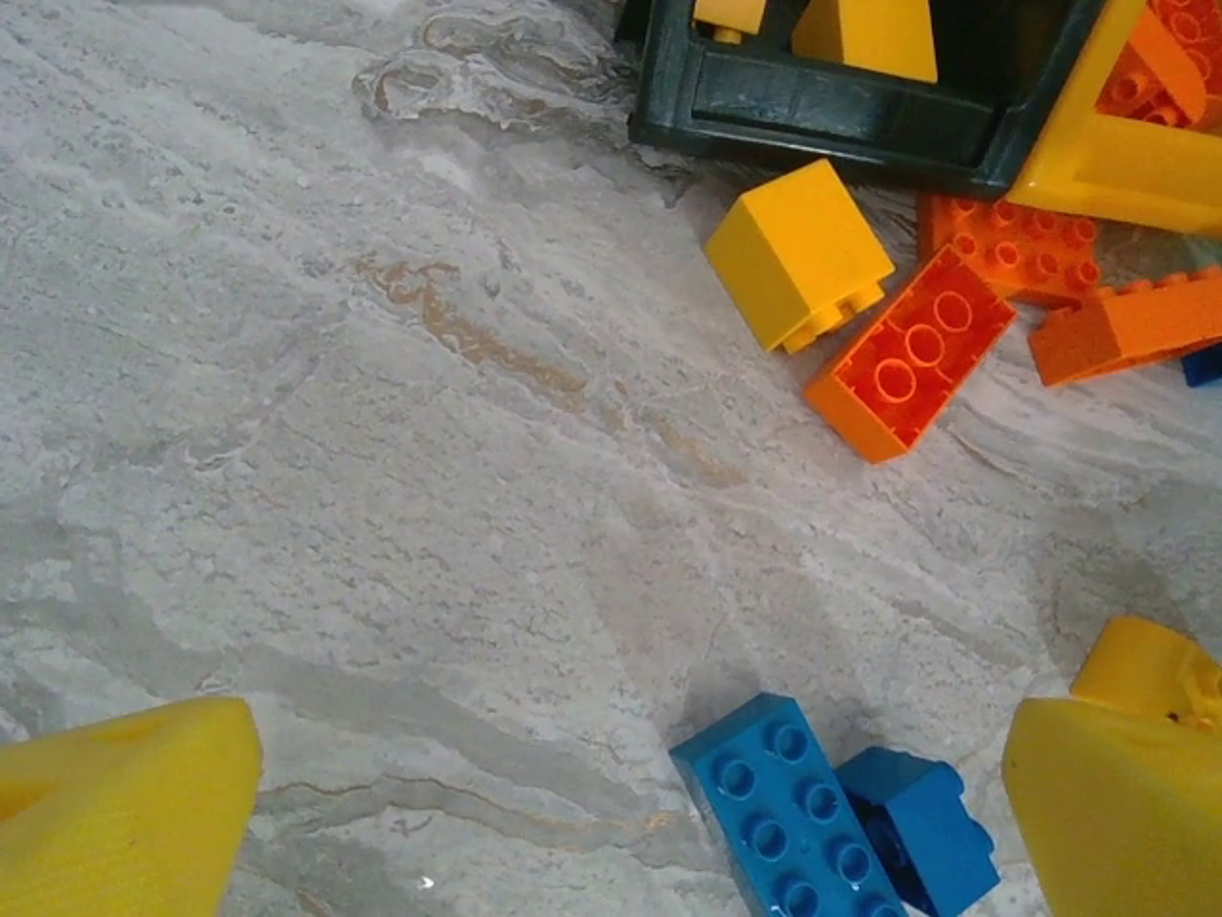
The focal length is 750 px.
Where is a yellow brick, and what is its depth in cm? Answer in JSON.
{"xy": [799, 253], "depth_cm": 20.5}
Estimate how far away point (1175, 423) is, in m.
0.263
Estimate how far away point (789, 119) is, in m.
0.210
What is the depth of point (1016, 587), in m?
0.234
